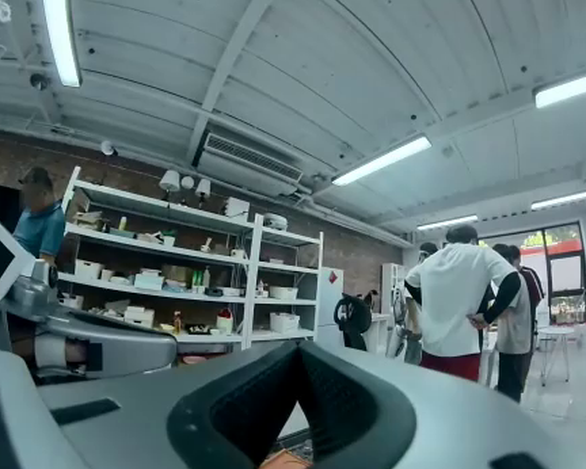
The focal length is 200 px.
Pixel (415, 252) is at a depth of 4.820 m.
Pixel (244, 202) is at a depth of 2.353 m.
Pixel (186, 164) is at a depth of 2.508 m.
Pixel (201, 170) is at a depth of 2.551 m.
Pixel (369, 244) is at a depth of 4.474 m.
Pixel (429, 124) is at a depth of 1.737 m.
